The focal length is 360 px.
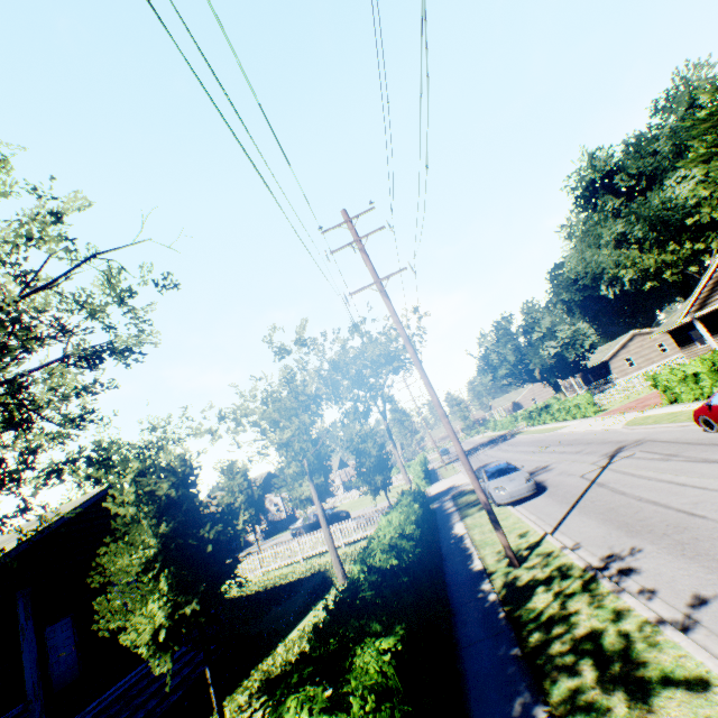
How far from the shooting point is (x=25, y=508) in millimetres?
5488

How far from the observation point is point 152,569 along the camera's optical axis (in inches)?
314

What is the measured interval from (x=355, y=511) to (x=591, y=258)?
192ft

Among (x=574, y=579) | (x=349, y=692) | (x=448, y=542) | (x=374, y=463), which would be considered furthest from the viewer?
(x=374, y=463)

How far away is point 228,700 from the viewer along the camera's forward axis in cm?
884

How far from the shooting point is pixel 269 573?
21750mm

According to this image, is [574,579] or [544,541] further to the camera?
[544,541]

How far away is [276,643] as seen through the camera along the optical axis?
11523 mm

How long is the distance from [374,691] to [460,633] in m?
5.02

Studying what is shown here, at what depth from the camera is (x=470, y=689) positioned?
5.70m

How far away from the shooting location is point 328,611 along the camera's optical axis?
5.75 m

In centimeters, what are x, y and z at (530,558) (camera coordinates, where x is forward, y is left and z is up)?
(941, -449, -522)

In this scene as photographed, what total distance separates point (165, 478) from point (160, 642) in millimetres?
3308

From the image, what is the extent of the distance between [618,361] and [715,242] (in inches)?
781

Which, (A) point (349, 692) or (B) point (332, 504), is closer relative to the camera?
(A) point (349, 692)

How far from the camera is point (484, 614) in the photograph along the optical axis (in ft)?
25.3

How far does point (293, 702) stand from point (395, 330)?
46.0m

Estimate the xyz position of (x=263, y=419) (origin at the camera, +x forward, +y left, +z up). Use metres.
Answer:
(18.11, 4.84, -3.03)

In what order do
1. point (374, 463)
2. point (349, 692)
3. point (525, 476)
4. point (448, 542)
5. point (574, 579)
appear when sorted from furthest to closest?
1. point (374, 463)
2. point (525, 476)
3. point (448, 542)
4. point (574, 579)
5. point (349, 692)

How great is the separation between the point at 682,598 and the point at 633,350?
59.9 m

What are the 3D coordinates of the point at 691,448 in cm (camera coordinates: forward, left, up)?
(1280, -1186, -318)

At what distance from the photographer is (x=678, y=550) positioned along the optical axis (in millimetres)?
7164

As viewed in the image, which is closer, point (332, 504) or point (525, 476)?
point (525, 476)
